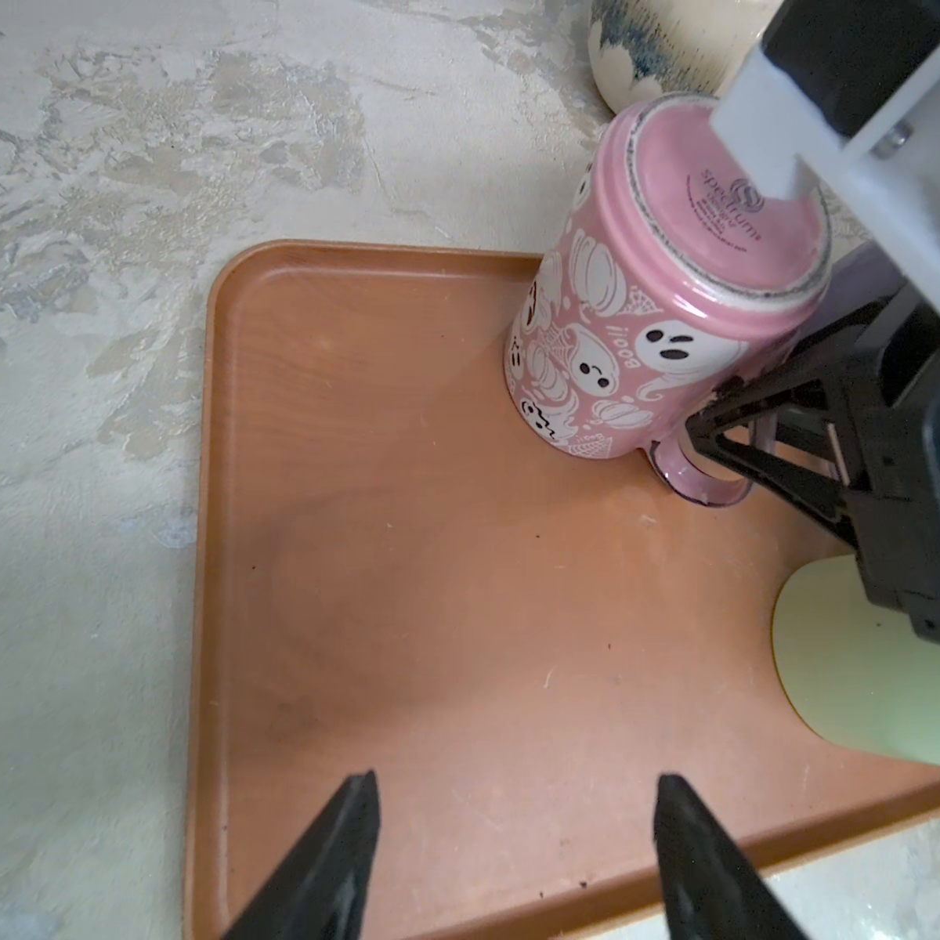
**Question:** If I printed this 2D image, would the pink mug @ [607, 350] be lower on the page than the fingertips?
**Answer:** No.

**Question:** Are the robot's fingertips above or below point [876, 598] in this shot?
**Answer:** Below.

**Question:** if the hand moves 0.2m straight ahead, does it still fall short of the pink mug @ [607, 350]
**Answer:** No.

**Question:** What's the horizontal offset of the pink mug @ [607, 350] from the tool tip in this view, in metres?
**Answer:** 0.033m to the right.

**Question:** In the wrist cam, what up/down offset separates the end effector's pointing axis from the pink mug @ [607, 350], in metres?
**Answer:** 0.036m up.

